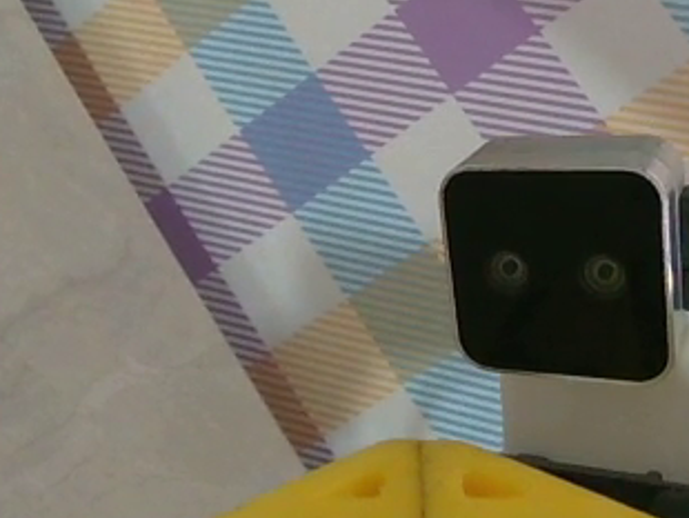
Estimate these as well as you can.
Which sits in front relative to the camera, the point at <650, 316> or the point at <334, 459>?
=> point at <650, 316>
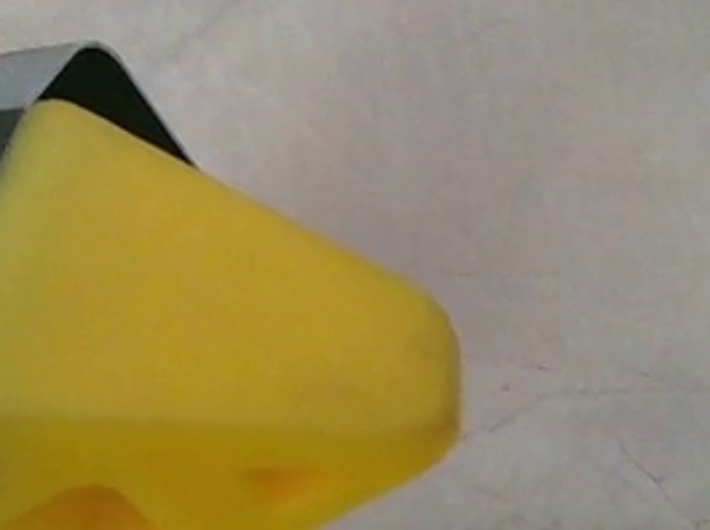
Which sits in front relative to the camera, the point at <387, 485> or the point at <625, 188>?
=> point at <387, 485>
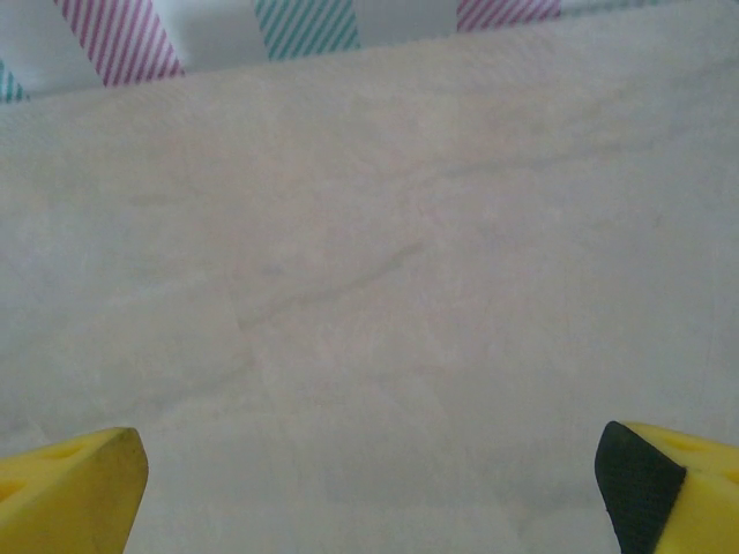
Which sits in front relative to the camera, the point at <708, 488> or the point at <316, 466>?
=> point at <708, 488>
